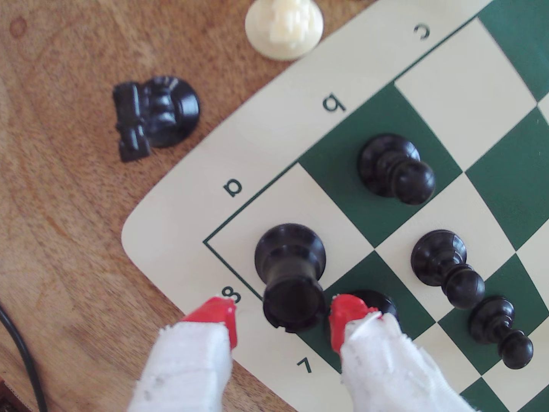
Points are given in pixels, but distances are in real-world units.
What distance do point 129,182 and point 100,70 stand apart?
0.120 feet

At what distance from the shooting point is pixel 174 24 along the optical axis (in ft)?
0.41

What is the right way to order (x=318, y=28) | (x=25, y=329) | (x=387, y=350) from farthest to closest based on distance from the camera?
(x=25, y=329)
(x=318, y=28)
(x=387, y=350)

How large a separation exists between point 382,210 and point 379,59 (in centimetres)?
4.5

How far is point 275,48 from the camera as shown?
122mm

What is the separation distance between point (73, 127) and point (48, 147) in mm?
12

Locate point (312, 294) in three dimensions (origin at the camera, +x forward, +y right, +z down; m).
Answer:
(0.112, 0.009, 0.021)

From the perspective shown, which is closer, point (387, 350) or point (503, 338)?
point (387, 350)

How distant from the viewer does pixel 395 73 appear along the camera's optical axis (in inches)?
5.04

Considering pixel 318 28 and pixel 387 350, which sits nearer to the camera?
pixel 387 350

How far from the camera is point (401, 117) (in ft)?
0.43

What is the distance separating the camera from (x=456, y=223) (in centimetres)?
13.9

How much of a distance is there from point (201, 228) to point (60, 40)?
0.255ft

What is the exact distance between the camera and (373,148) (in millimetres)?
129

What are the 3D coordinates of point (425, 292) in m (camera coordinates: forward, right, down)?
(0.145, 0.049, 0.028)

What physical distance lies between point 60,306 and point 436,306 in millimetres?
131

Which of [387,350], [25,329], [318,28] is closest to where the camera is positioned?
[387,350]

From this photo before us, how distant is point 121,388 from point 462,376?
0.422ft

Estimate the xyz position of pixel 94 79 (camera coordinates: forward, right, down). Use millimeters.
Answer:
(130, -55, -39)

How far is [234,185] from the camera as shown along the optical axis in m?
0.14

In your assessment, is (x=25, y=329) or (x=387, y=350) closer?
(x=387, y=350)

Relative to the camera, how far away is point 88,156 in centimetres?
13.6

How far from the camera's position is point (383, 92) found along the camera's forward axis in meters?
0.13
